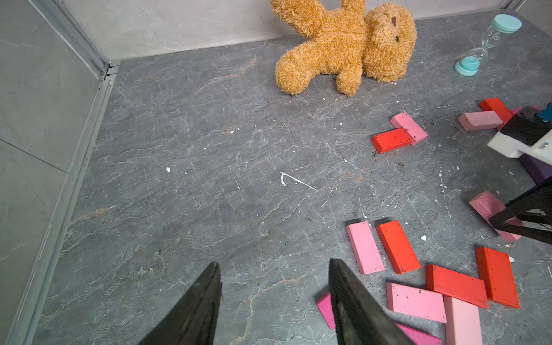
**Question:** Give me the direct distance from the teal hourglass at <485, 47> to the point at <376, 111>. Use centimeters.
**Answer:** 26.4

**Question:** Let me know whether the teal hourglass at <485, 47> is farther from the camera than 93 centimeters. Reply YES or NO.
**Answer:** NO

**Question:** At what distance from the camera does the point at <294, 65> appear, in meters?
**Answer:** 0.346

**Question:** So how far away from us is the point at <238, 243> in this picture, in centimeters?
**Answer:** 27.8

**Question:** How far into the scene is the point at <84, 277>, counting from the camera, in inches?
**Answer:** 10.4

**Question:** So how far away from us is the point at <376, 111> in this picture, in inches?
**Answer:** 15.1

